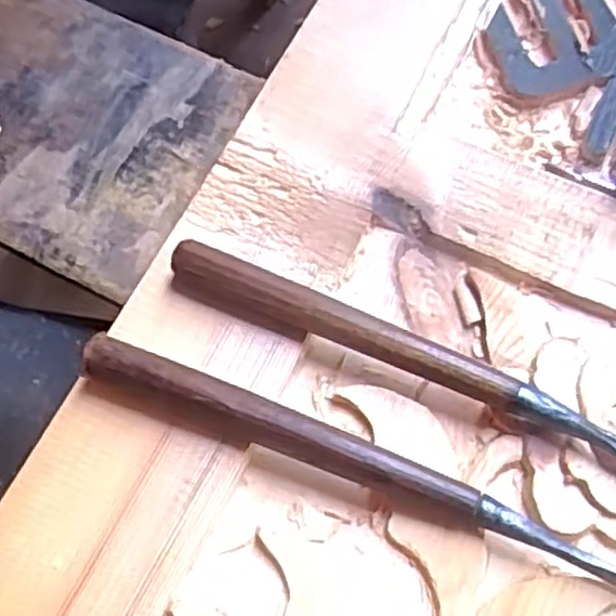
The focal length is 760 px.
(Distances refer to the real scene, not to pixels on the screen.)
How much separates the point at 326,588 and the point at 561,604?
0.294ft

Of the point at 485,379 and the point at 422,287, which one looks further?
the point at 422,287

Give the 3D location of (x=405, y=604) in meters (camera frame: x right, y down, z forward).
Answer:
(0.037, 0.113, 0.279)

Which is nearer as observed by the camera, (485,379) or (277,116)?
(485,379)

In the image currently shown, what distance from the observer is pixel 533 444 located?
0.30 metres

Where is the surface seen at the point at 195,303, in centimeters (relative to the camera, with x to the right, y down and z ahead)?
(-4.8, -0.2, 33.1)

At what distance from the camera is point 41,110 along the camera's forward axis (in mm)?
433

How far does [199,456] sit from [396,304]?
0.348 ft

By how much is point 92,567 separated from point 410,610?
0.12 meters

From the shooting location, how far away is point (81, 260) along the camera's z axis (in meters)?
0.39

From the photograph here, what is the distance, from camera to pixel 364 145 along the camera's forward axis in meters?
0.36

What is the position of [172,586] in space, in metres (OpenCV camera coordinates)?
(-0.051, 0.105, 0.284)

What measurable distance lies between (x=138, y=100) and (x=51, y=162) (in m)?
0.06

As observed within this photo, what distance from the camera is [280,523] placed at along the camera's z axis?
0.964 feet

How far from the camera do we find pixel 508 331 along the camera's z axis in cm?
31.7

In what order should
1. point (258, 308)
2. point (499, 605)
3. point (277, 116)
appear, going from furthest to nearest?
point (277, 116), point (258, 308), point (499, 605)

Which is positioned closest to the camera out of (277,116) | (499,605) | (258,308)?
(499,605)

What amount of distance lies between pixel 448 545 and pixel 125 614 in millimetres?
123

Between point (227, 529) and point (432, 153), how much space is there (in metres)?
0.19

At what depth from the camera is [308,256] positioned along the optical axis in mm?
335

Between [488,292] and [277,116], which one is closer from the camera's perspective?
[488,292]

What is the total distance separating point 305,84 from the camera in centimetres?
37.3

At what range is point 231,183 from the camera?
352 millimetres
